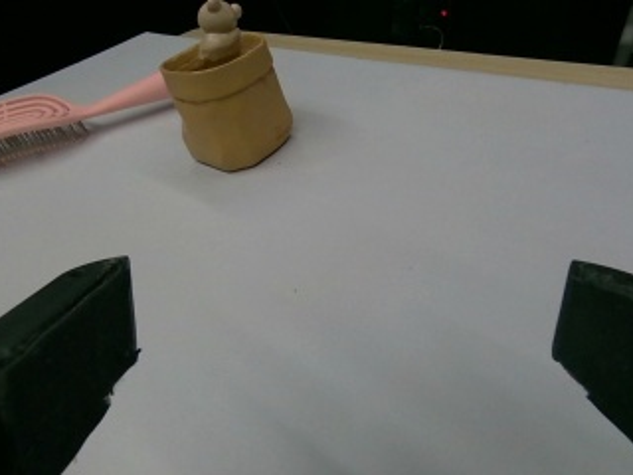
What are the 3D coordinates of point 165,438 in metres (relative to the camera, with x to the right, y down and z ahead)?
(-0.062, 0.083, 0.175)

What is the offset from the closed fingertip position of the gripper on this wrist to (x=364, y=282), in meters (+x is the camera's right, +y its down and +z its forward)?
(0.020, 0.017, 0.111)

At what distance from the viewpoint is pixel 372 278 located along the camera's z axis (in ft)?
0.737

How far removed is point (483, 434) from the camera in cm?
16.1

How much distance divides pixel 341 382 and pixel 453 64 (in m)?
0.398

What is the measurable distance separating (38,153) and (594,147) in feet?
1.493

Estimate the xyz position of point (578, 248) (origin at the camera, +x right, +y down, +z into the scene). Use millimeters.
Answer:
(133, 6, 222)

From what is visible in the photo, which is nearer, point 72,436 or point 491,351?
point 72,436

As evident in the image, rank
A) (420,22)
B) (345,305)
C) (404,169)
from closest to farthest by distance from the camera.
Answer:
1. (345,305)
2. (404,169)
3. (420,22)

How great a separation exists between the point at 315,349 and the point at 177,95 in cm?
19.6

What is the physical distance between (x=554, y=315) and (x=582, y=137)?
160 mm

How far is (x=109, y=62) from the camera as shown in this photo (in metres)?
0.571

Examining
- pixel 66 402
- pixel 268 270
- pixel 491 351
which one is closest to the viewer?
pixel 66 402

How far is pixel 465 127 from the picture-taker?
1.062ft

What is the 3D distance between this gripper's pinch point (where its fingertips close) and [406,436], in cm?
9.1

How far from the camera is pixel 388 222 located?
10.05 inches

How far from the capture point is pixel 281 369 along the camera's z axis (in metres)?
0.192

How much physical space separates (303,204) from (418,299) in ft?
0.338

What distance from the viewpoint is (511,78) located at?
1.227 ft

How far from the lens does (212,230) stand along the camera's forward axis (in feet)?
0.892

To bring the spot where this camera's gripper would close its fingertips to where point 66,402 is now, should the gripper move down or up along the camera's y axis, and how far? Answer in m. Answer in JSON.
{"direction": "down", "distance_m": 0.019}

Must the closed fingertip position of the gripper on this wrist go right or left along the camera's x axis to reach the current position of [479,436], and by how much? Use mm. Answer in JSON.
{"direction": "right", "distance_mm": 56}

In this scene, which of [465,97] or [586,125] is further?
[465,97]

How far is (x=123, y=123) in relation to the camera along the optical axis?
1.360 feet

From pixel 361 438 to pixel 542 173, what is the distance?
0.656 feet

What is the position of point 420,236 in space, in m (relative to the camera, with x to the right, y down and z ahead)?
(0.058, -0.001, 0.243)
